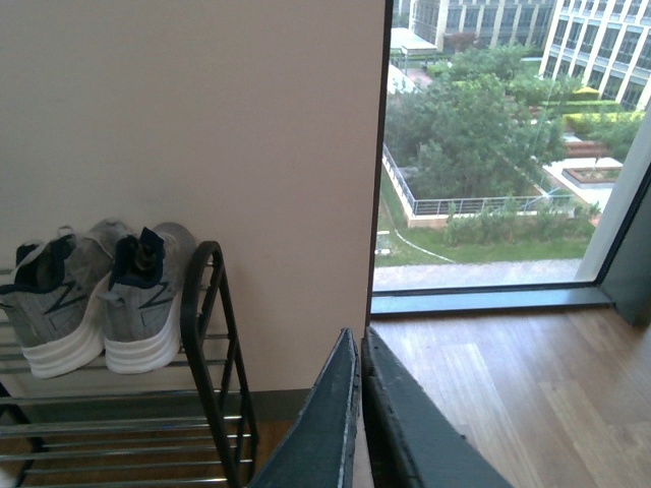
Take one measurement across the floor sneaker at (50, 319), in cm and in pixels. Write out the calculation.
Actual size ≈ 17.1 cm
Edge pixels: (37, 376), (71, 229)
Apparent size = √((71 - 37)² + (376 - 229)²) = 151 px
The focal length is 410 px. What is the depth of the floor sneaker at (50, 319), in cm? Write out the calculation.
Distance from the camera = focal length · actual size / apparent size = 410 · 17.1 / 151 = 46.4 cm
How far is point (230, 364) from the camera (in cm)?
66.1
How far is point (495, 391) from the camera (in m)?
1.06
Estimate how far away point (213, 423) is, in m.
0.56
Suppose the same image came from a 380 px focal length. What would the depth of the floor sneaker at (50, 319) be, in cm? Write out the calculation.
Distance from the camera = focal length · actual size / apparent size = 380 · 17.1 / 151 = 43.0 cm
